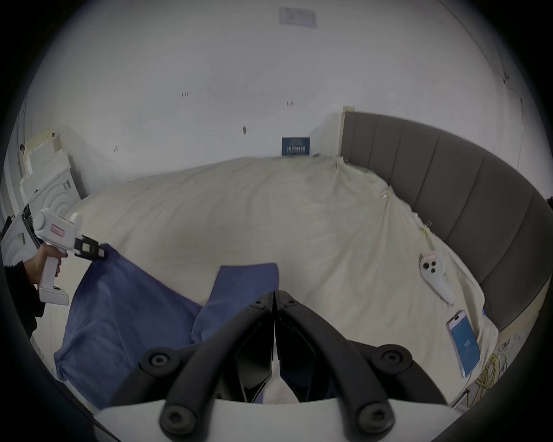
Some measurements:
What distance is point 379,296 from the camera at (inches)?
9.3in
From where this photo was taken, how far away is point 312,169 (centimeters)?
68.7cm
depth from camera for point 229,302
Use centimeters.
24.1cm
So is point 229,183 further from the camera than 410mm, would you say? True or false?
true
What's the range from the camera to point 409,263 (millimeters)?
276mm
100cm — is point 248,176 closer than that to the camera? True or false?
true
